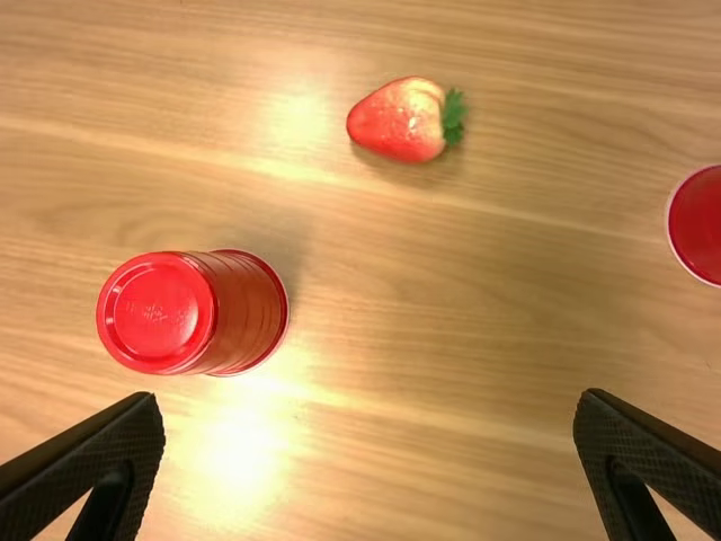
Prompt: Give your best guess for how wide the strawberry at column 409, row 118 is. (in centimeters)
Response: 5.7 cm

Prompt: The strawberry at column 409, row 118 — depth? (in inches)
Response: 11.7 in

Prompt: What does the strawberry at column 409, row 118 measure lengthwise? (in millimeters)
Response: 81 mm

